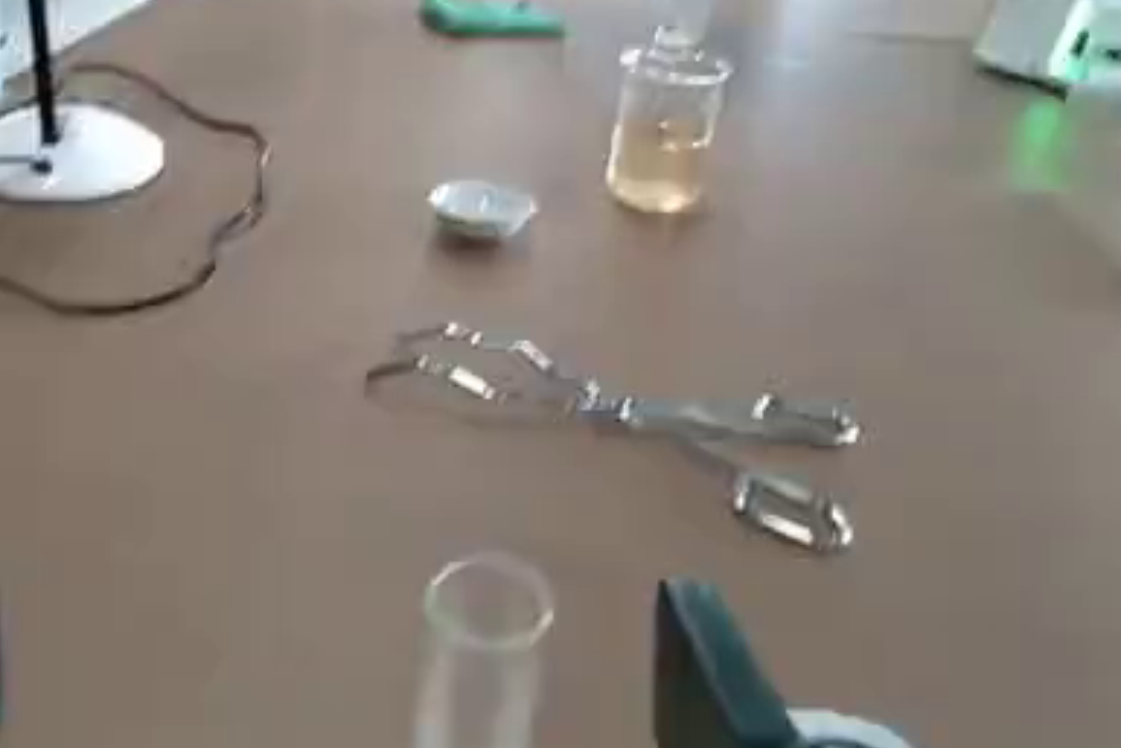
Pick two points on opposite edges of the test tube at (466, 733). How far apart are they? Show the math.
True size ~ 1.8 cm
Opposite edges: (413, 728), (529, 739)
Size in the image = sqrt((529 - 413)**2 + (739 - 728)**2) = 117 px
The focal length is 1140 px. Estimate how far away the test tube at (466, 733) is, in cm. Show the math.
Depth = focal length * true size / size in the image = 1140 * 1.8 / 117 = 17.5 cm
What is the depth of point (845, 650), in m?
0.41
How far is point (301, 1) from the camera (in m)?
1.32
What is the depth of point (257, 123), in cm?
91.0
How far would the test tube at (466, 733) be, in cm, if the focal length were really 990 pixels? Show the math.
Depth = focal length * true size / size in the image = 990 * 1.8 / 117 = 15.2 cm
